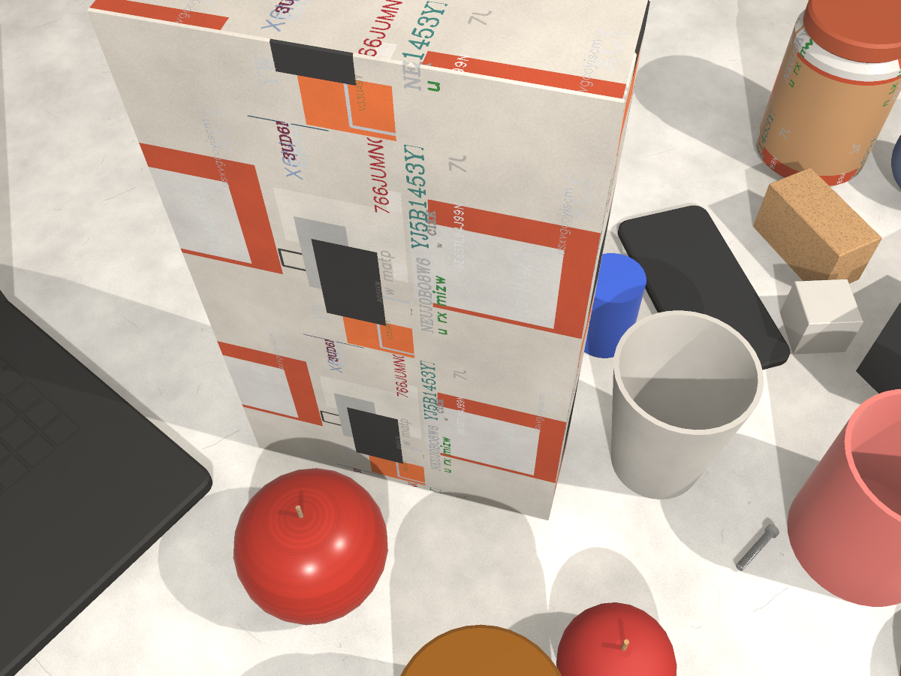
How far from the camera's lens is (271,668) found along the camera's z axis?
1.629ft

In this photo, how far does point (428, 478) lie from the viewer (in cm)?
54.2

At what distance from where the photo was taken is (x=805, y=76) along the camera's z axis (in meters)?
0.630

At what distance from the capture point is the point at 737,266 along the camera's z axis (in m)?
0.644

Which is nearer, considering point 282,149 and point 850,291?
point 282,149

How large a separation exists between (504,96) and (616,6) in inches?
2.17

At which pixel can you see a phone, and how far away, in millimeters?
(700, 276), 639 millimeters

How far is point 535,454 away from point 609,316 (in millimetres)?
130

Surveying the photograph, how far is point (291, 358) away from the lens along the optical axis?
0.471 meters

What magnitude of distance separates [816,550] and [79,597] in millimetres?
413

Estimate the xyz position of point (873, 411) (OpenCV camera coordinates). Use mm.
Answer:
(227, 40, 486)

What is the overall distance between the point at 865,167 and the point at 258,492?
20.84 inches

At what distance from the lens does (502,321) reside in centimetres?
39.3

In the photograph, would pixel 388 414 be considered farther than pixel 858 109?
No

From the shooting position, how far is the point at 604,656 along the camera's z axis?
444 mm

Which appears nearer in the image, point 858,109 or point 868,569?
point 868,569

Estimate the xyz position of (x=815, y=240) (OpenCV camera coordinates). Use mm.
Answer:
(248, -66, 616)

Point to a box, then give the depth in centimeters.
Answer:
(391, 215), 35.7 centimeters

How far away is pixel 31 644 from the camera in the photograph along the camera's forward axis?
495 mm
